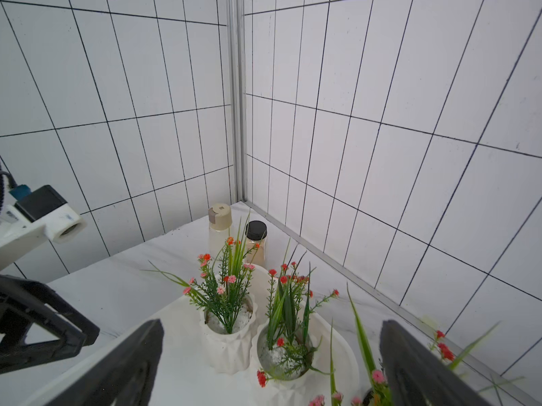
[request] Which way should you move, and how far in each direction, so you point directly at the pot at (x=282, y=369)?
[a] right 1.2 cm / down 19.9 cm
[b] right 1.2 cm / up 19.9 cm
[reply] [a] right 1.2 cm / down 19.9 cm
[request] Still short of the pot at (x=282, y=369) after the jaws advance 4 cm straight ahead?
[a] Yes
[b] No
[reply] [a] Yes
